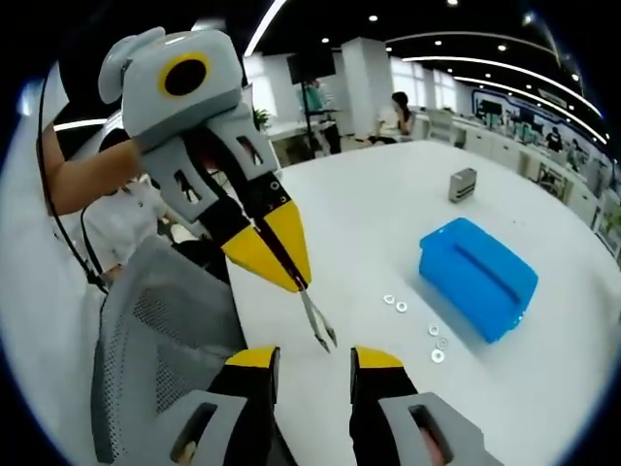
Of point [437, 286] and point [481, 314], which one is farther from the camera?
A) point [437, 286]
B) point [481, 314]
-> A
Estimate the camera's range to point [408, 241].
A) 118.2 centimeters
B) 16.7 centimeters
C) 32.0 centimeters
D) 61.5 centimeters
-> C
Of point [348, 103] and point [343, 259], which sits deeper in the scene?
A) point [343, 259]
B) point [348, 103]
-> B
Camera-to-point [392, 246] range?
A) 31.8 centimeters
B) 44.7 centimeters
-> A
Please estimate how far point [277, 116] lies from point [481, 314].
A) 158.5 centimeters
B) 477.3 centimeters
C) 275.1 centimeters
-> B
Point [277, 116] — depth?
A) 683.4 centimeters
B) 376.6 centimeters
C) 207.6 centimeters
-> B
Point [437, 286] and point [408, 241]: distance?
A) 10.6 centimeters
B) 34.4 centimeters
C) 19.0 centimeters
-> A
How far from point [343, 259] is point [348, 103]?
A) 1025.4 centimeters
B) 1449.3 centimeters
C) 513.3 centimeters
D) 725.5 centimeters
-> C
